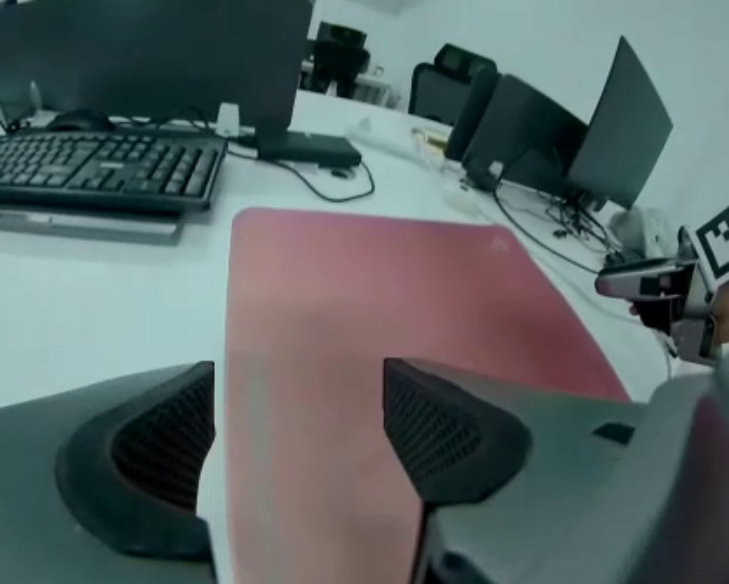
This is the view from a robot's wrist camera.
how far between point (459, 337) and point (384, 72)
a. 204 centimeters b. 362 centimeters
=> b
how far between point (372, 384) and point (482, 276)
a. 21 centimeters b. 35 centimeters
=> a
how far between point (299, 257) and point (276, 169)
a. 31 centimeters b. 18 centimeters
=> b
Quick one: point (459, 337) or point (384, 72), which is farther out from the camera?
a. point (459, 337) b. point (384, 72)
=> b
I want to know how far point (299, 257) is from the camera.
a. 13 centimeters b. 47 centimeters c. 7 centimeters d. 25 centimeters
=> d
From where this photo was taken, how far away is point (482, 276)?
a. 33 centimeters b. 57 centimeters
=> a
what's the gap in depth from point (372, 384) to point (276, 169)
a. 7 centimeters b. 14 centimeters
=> b
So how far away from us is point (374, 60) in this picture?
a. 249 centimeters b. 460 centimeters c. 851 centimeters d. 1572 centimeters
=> a
